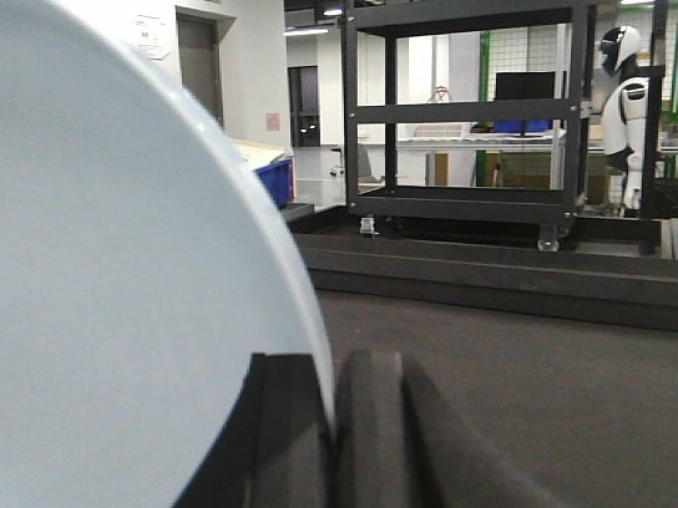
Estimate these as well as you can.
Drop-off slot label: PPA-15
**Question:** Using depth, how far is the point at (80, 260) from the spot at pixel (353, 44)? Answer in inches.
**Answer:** roughly 62.1 inches

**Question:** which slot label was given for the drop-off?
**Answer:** PPA-15

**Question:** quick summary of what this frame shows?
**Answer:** A large, pale, smooth rounded object fills the left side close to the camera, with dark gripper fingers below, a dark surface, and an indoor workspace with a black shelf rack and a white-and-black humanoid robot behind.

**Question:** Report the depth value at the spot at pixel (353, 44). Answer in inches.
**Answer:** roughly 63.5 inches

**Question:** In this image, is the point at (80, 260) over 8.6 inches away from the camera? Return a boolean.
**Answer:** false

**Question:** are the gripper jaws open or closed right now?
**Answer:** The jaws look closed, or nearly so.

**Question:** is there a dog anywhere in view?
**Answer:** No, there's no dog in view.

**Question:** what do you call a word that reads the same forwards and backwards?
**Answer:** It's called a palindrome.

